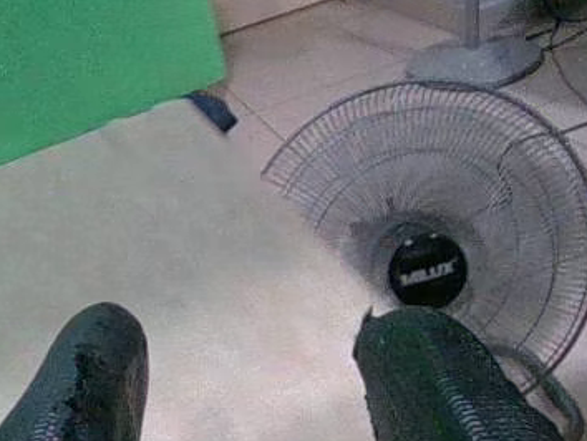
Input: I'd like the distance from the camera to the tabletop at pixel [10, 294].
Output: 31.3 cm
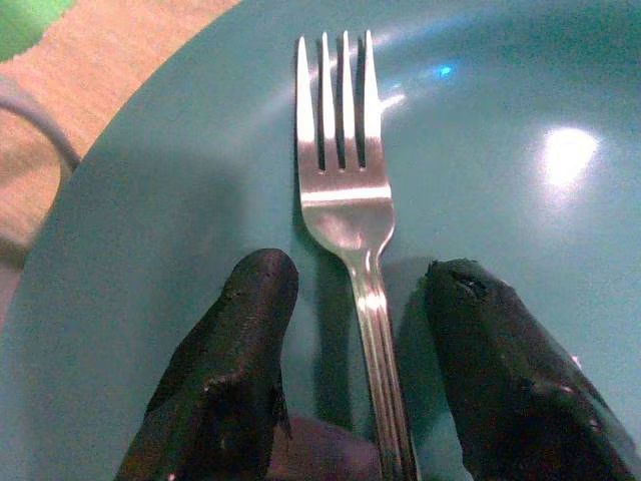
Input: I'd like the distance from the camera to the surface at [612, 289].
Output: 9.8 cm
